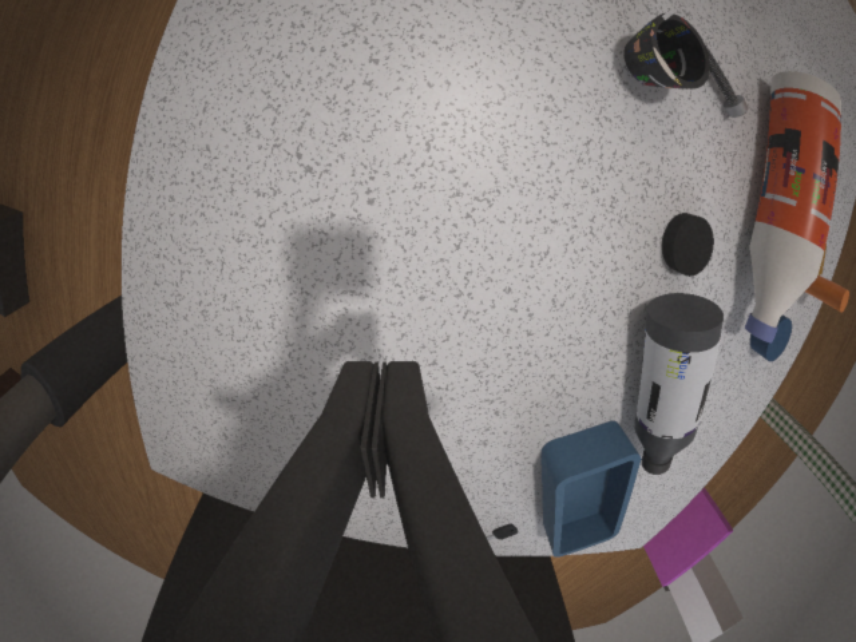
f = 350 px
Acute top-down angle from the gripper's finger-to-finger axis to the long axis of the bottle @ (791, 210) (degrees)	83
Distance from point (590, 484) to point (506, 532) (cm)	11
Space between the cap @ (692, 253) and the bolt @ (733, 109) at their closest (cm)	9
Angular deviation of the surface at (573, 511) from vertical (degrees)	90
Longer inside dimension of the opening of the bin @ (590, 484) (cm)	14
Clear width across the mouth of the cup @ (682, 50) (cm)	4
